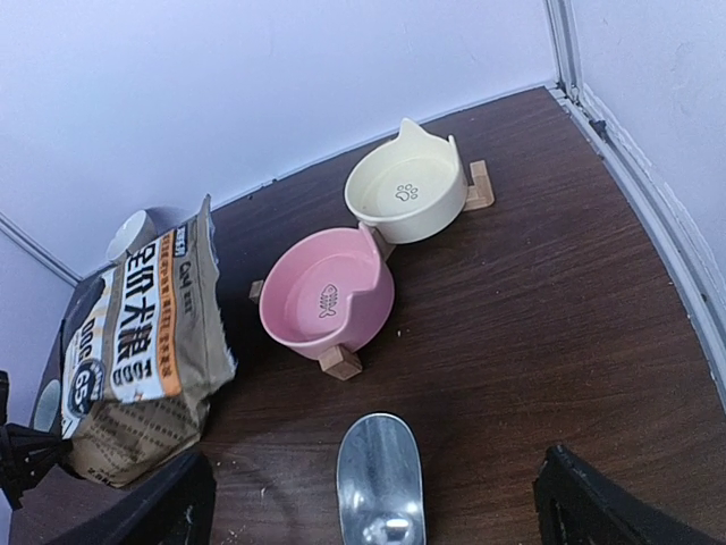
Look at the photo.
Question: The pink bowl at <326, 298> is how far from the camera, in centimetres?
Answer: Roughly 37.2cm.

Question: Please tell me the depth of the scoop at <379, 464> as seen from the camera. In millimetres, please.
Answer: Roughly 227mm.

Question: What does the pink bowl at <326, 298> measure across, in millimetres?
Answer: Roughly 126mm.

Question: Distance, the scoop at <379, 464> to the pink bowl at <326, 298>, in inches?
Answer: Roughly 7.2in.

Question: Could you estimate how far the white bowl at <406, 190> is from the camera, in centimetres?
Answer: Roughly 41.1cm.

